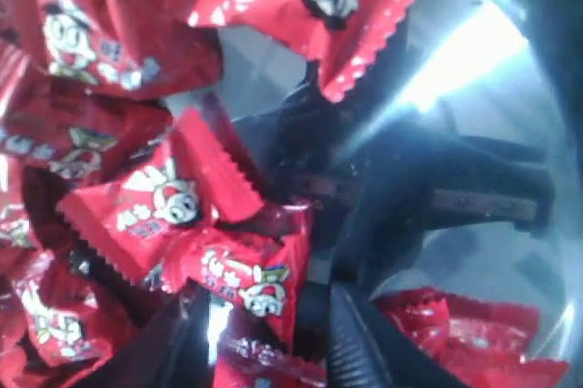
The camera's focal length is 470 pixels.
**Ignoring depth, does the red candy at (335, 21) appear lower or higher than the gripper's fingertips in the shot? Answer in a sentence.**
The red candy at (335, 21) is higher in the shot.

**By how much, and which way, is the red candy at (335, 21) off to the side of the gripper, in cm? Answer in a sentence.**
Laterally, the red candy at (335, 21) lies away from the gripper tips by 1.2 cm to the right.

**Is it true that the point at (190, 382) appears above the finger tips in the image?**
No.

